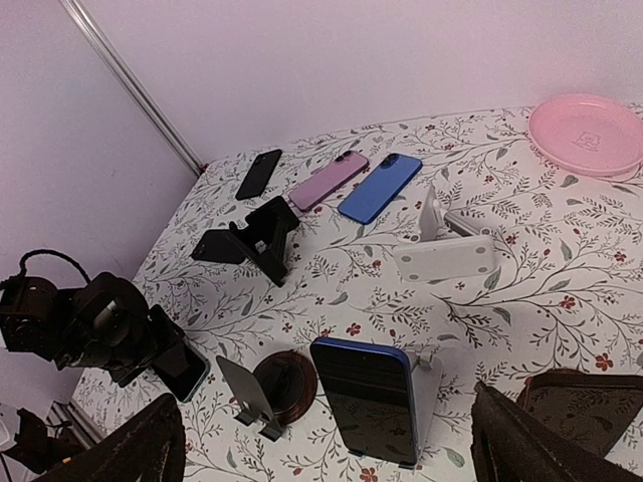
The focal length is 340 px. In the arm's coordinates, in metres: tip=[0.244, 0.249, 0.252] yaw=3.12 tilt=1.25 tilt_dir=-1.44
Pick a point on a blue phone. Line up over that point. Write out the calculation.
Blue phone: pixel (378, 190)
Where the gripper would land: (441, 465)
Gap right in the image: about -0.013 m
Gap up in the image: about 0.385 m
Image right, in the arm's axes = (cos(yaw), sin(yaw)) = (cos(3.12), sin(3.12)) = (-1.000, 0.022)
Image up, in the arm's axes = (-sin(yaw), cos(yaw)) = (-0.022, -1.000)
Move = gap right * image right + gap up * image up = -0.013 * (-1.000, 0.022) + 0.385 * (-0.022, -1.000) = (0.005, -0.385) m
Goal = tip + move = (0.244, 0.249) + (0.005, -0.385) = (0.249, -0.136) m
Distance to move = sqrt(0.005^2 + (-0.385)^2) = 0.385 m
Lined up to begin with (within 0.02 m)? 0.385 >= 0.02, so no
